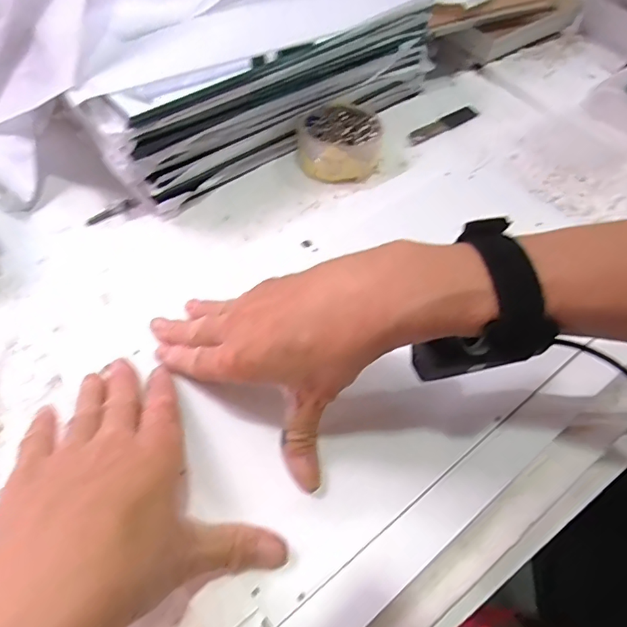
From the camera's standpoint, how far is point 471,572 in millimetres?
282

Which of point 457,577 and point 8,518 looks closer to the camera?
point 8,518

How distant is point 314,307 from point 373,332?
33 mm

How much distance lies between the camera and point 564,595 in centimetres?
46.7

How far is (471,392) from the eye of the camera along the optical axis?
33.3 centimetres

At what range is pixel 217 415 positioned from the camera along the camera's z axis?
31.7cm

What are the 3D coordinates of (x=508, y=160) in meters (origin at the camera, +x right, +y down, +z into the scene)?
(0.210, -0.164, 0.514)

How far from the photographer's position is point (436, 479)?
11.56 inches

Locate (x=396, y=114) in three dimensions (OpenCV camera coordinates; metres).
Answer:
(0.097, -0.231, 0.556)

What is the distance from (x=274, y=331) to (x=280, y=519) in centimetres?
11.3

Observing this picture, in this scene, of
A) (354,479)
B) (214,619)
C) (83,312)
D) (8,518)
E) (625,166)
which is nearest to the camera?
(8,518)

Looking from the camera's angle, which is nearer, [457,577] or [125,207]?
[457,577]

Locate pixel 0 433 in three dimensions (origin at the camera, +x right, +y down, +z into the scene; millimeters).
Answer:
(-210, 81, 321)

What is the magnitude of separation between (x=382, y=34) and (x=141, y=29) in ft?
0.802

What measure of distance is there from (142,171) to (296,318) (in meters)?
0.260

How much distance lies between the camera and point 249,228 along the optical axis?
44.0 centimetres

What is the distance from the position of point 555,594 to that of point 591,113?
21.11 inches

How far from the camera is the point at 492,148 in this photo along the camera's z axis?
0.526 meters

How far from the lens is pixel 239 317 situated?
0.277m

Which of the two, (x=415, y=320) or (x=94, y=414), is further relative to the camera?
(x=94, y=414)

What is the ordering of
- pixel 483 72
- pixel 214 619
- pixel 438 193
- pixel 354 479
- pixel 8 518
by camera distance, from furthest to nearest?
pixel 483 72 → pixel 438 193 → pixel 354 479 → pixel 214 619 → pixel 8 518

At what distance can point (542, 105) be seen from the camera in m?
0.593

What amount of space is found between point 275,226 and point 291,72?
16.2cm
